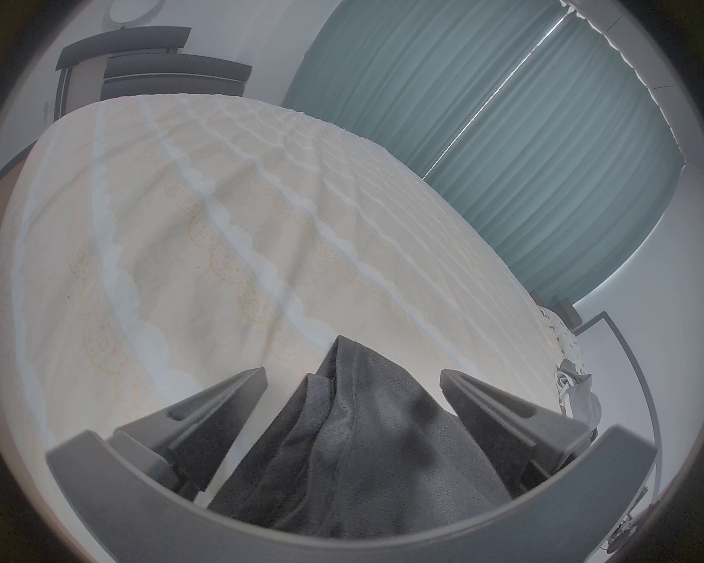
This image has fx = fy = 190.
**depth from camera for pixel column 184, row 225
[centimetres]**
9.5 cm

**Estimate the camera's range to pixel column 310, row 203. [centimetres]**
18.0 cm

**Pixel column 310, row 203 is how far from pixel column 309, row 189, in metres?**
0.029 m

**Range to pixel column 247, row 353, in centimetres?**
8.2 cm

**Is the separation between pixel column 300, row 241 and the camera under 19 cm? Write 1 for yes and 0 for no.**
1

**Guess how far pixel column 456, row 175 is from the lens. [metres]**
1.182 m

